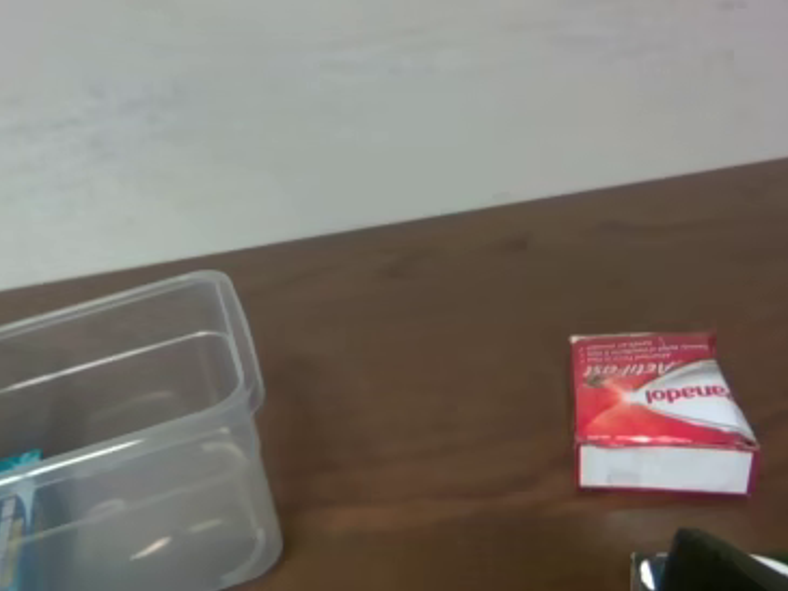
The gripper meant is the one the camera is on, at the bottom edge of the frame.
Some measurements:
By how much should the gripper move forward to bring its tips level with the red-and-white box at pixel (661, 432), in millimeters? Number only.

178

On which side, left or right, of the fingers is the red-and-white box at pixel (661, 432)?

right

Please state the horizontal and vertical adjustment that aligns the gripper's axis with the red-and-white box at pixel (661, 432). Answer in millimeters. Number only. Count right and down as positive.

146, 92

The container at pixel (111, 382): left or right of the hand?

left

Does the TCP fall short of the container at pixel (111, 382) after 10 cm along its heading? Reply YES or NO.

YES

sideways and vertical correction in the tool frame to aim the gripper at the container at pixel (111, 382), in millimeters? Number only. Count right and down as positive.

-109, 111

